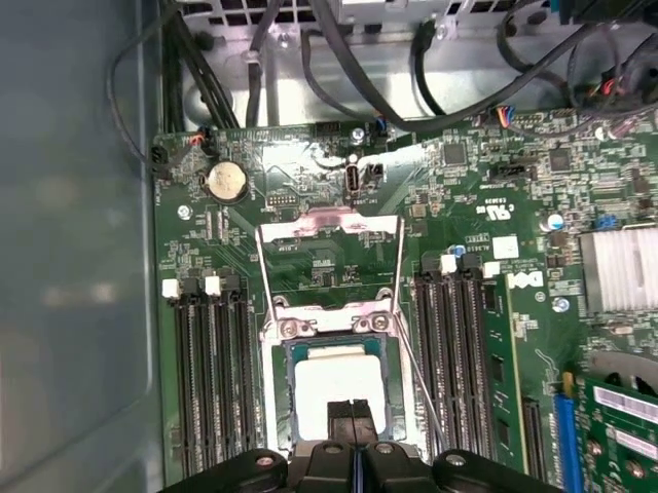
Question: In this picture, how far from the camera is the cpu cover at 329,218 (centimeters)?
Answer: It's roughly 21.5 centimeters from the lens.

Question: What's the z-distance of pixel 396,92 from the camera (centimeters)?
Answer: Around 23.7 centimeters.

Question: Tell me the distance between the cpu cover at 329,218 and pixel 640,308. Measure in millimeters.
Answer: I'd say 166 millimeters.

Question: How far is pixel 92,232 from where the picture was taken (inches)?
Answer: Looks like 6.3 inches.

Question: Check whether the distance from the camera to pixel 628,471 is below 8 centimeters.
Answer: no

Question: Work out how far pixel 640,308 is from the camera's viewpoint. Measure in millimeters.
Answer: 207 millimeters from the camera.

